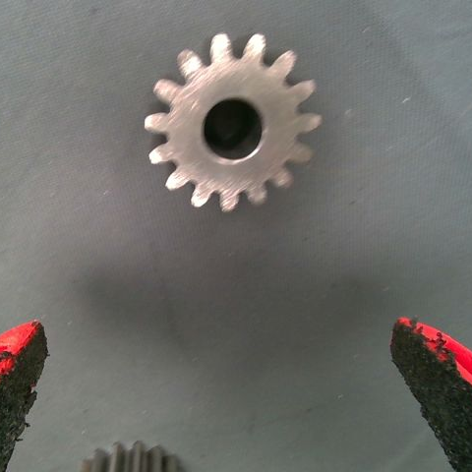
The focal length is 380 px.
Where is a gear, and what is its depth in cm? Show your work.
Position in the image: (235, 84)
Edges: (188, 50), (268, 180)
Size in pixels = sqrt((268 - 188)^2 + (180 - 50)^2) = 153 px
Real size ≈ 3.6 cm
Depth = focal length * real size / size in pixels = 380 * 3.6 / 153 = 8.9 cm
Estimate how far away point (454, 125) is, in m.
0.115
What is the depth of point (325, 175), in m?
0.121
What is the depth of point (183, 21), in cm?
10.0
